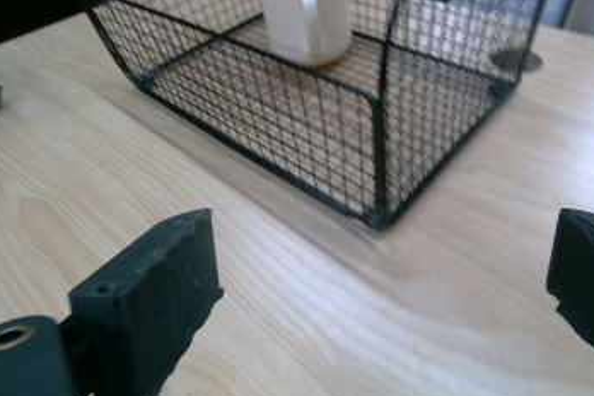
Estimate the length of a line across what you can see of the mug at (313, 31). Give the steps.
Real size ~ 7.6 cm
Endpoints: (268, 31), (350, 31)
Size in the image = 350 - 268 = 82 px
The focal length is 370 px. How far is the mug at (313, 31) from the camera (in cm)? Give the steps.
Depth = focal length * real size / size in the image = 370 * 7.6 / 82 = 34.3 cm
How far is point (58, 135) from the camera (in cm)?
33.7
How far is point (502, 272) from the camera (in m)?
0.216
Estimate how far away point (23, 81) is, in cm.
40.9
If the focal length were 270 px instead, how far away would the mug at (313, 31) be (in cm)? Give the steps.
Depth = focal length * real size / size in the image = 270 * 7.6 / 82 = 25.0 cm
